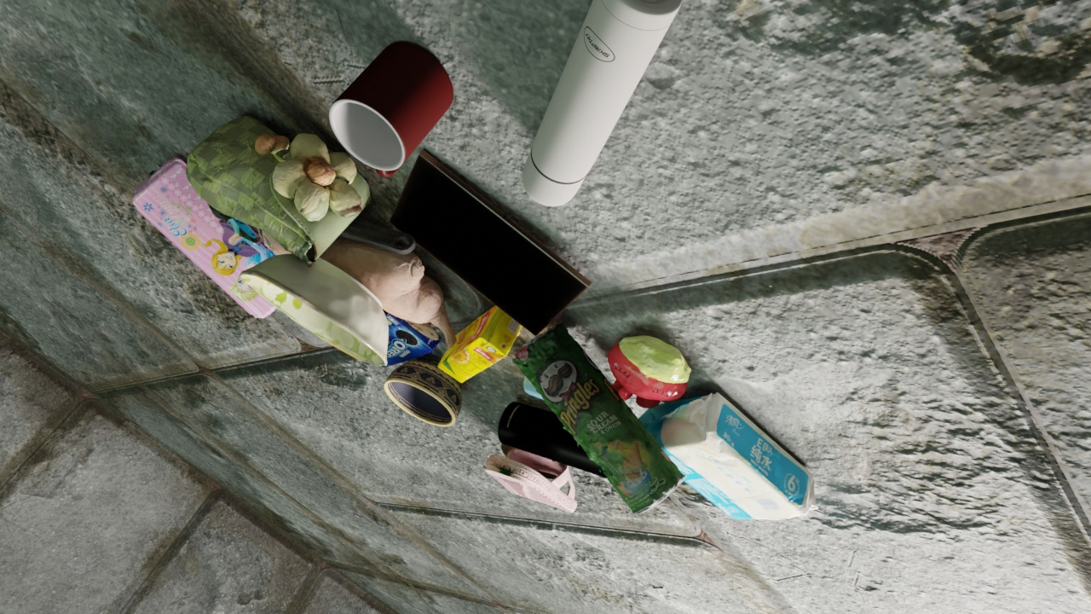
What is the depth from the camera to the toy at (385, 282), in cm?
95.9
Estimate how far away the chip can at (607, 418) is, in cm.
85.9
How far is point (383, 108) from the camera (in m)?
0.642
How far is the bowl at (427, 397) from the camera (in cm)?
111.1
